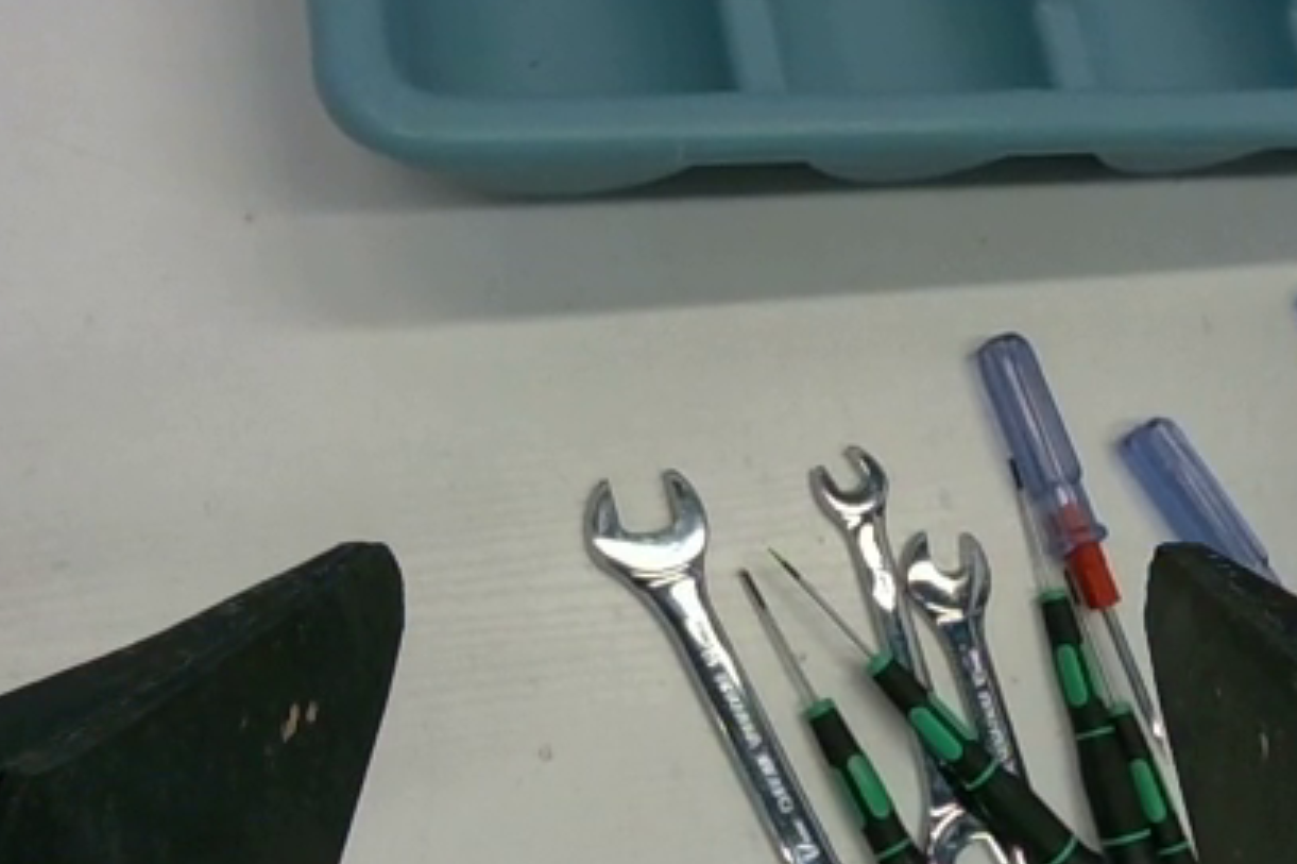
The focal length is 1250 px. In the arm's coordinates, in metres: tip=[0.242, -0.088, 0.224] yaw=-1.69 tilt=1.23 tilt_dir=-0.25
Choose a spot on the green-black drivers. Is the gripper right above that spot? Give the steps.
Green-black drivers: pixel (890, 814)
Where the gripper would land: (536, 731)
Gap right in the picture ≈ 0.108 m
Gap up in the picture ≈ -0.023 m
Picture right, in the arm's axes = (cos(yaw), sin(yaw)) = (cos(-1.69), sin(-1.69)) = (-0.119, -0.993)
Picture up, in the arm's axes = (-sin(yaw), cos(yaw)) = (0.993, -0.119)
Move = gap right × picture right + gap up × picture up = 0.108 × (-0.119, -0.993) + (-0.023) × (0.993, -0.119) = (-0.036, -0.105) m
New position = tip + move = (0.242, -0.088) + (-0.036, -0.105) = (0.206, -0.193) m
Length of the move = √((-0.036)² + (-0.105)²) = 0.111 m
Lined up (within 0.02 m)? 0.111 ≥ 0.02, so no
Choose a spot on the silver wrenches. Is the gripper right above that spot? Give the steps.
Silver wrenches: pixel (747, 750)
Where the gripper would land: (536, 731)
Gap right in the picture ≈ 0.063 m
Gap up in the picture ≈ -0.005 m
Picture right, in the arm's axes = (cos(yaw), sin(yaw)) = (cos(-1.69), sin(-1.69)) = (-0.119, -0.993)
Picture up, in the arm's axes = (-sin(yaw), cos(yaw)) = (0.993, -0.119)
Move = gap right × picture right + gap up × picture up = 0.063 × (-0.119, -0.993) + (-0.005) × (0.993, -0.119) = (-0.012, -0.062) m
New position = tip + move = (0.242, -0.088) + (-0.012, -0.062) = (0.230, -0.150) m
Length of the move = √((-0.012)² + (-0.062)²) = 0.063 m
Lined up (within 0.02 m)? 0.063 ≥ 0.02, so no
